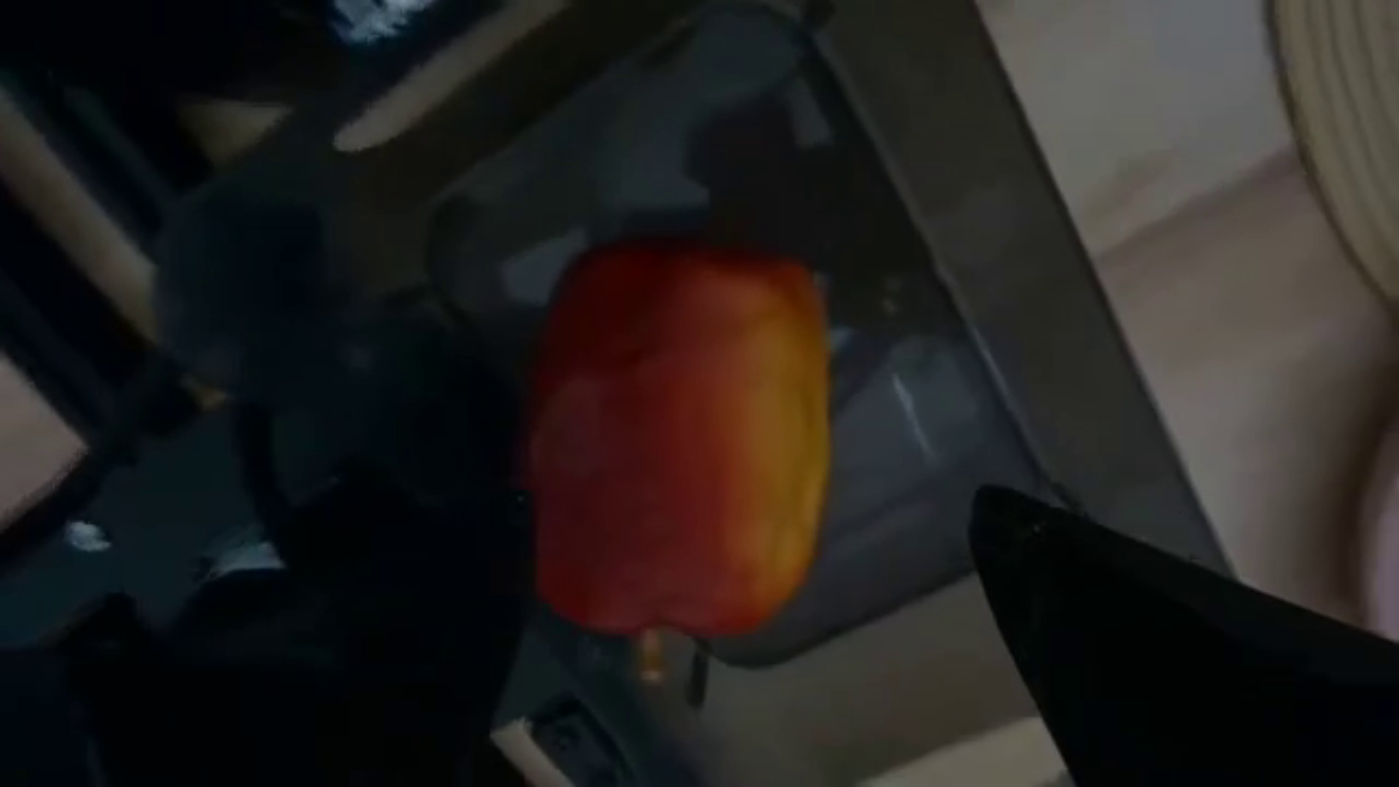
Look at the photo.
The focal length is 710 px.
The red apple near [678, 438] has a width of 6.4 cm.
